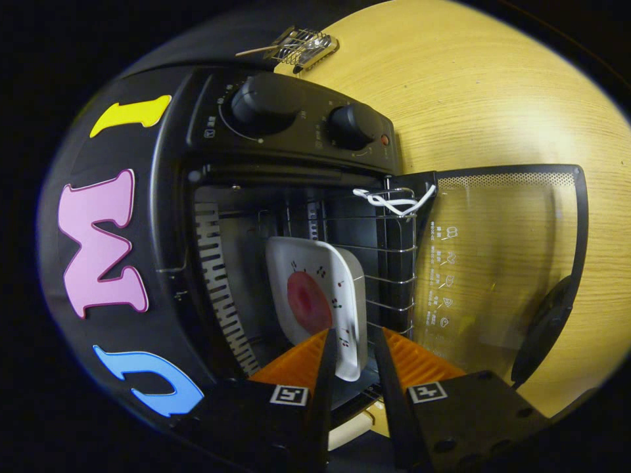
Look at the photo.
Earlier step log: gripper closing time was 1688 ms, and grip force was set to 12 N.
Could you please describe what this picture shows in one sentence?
A fisheye view shows a gripper with orange fingers in front of an open black toaster oven holding a white plate with a round reddish-pink item on it, with colourful letters on the oven's side and a wooden surface nearby.
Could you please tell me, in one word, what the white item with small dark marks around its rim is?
Plate
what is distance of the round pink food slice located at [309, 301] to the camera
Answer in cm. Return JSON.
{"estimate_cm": 20.2}
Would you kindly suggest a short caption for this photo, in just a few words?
Gripper reaching into a toaster oven
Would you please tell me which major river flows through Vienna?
The Danube
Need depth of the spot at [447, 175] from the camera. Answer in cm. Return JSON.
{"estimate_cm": 14.7}
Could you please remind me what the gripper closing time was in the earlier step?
The gripper closing time was 1688 ms.
